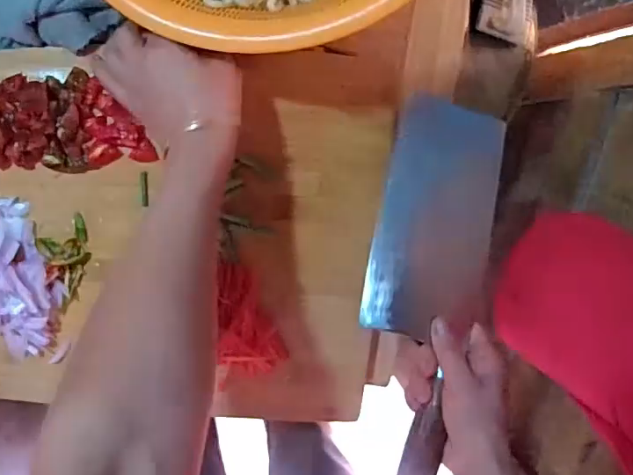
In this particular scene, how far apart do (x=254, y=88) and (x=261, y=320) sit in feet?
0.622

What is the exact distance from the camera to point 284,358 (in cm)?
44.9

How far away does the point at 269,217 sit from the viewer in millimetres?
436

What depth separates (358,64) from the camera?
1.434ft

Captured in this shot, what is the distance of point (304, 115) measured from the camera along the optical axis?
1.412ft

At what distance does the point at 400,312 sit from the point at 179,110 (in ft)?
0.689

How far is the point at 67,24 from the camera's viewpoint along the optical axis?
377mm

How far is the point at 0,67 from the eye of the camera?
389mm

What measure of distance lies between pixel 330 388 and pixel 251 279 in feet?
0.393

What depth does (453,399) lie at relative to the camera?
1.184ft

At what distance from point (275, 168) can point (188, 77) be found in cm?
11.4

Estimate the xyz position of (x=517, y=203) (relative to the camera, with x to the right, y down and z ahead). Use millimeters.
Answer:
(275, -51, 709)

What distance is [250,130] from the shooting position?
431mm

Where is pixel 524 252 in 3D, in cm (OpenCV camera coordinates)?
(16.5, 0.9, 40.8)

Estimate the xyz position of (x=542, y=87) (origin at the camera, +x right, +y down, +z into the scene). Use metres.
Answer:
(0.325, -0.222, 0.712)

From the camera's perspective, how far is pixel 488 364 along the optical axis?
377mm
